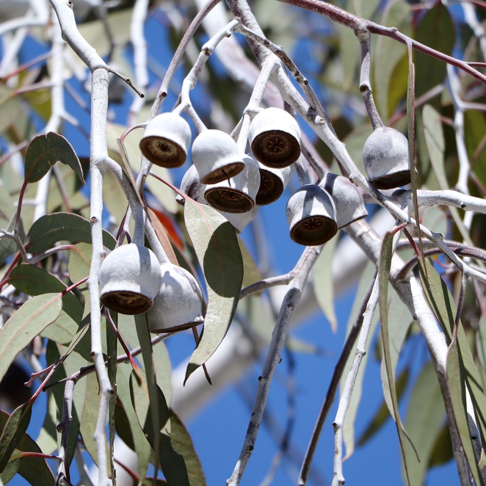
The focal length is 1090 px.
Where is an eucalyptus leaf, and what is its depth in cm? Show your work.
Location: (216, 275)
Edge pixels: (210, 356), (211, 208)
Span in the image = sqrt((211 - 210)^2 + (356 - 208)^2) = 148 px
Physical span ≈ 5.9 cm
Depth = focal length * physical span / span in the image = 1090 * 5.9 / 148 = 43.5 cm
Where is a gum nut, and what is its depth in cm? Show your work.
Location: (129, 279)
Edge pixels: (122, 313), (137, 244)
Span in the image = sqrt((137 - 122)^2 + (313 - 244)^2) = 71 px
Physical span ≈ 2.5 cm
Depth = focal length * physical span / span in the image = 1090 * 2.5 / 71 = 38.4 cm
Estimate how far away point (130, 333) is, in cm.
62.4
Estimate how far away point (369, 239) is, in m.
0.542
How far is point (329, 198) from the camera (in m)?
0.433
